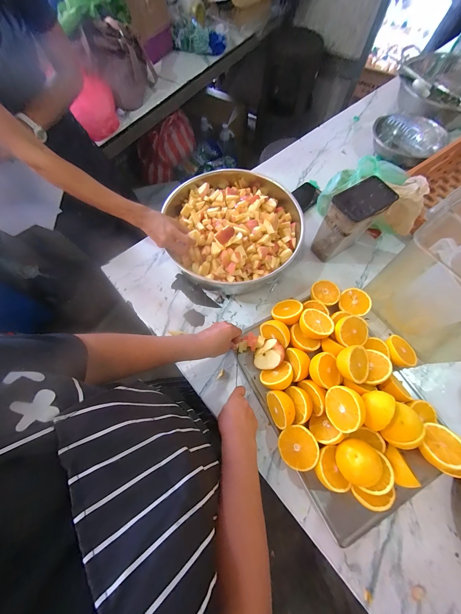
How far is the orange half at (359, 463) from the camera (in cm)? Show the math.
Endpoints: (359, 439), (359, 487)
True size ≈ 8.9 cm
Size in pixels = 487 − 439 = 48 px
Focal length ≈ 230 px
Depth = focal length × true size ÷ size in pixels = 230 × 8.9 ÷ 48 = 42.6 cm
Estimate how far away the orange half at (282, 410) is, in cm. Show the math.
Endpoints: (271, 390), (285, 428)
True size ≈ 8.6 cm
Size in pixels = √((285 − 271)² + (428 − 390)²) = 40 px
Depth = focal length × true size ÷ size in pixels = 230 × 8.6 ÷ 40 = 49.5 cm
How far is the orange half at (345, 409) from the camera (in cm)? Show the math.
Endpoints: (345, 386), (345, 434)
True size ≈ 9.1 cm
Size in pixels = 434 − 386 = 48 px
Depth = focal length × true size ÷ size in pixels = 230 × 9.1 ÷ 48 = 43.6 cm
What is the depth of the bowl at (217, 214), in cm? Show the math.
Endpoints: (161, 211), (302, 211)
True size ≈ 38.7 cm
Size in pixels = 302 − 161 = 141 px
Depth = focal length × true size ÷ size in pixels = 230 × 38.7 ÷ 141 = 63.1 cm
